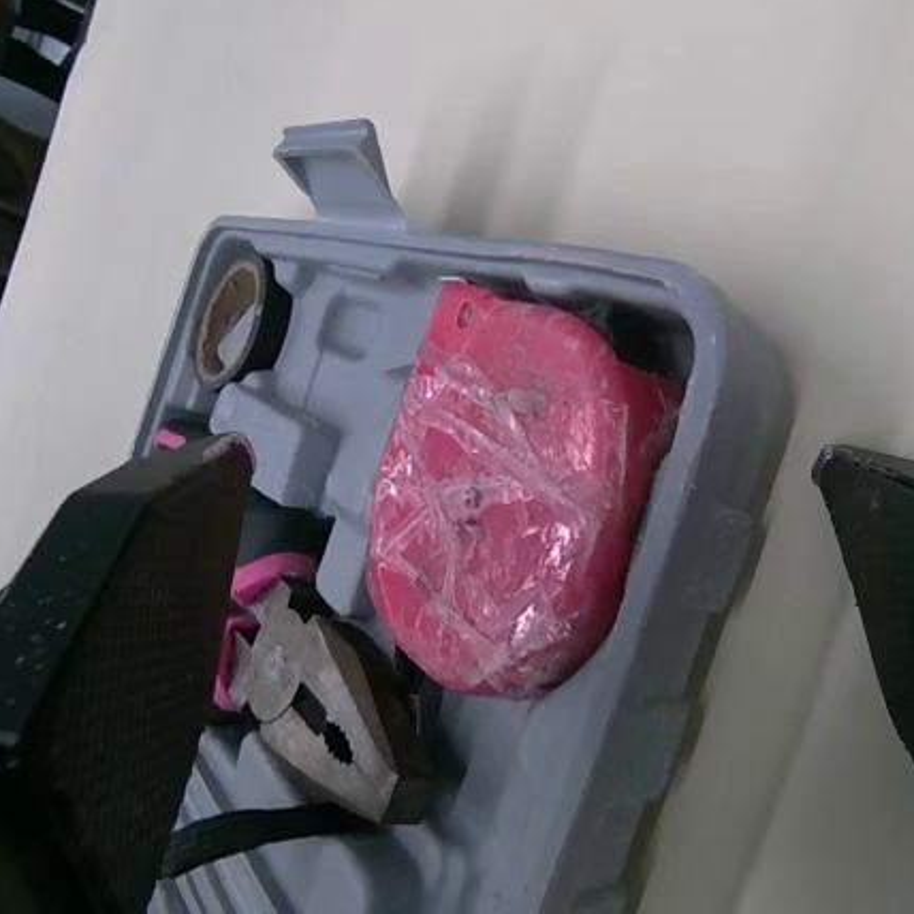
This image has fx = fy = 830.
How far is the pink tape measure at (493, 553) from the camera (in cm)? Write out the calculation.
Real span ≈ 5.8 cm
Edges: (451, 690), (568, 313)
Span in pixels = √((568 − 451)² + (690 − 313)²) = 395 px
Distance = focal length × real span / span in pixels = 830 × 5.8 / 395 = 12.2 cm
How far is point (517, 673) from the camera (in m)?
0.111
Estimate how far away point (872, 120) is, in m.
0.116
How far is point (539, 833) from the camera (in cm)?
10.6
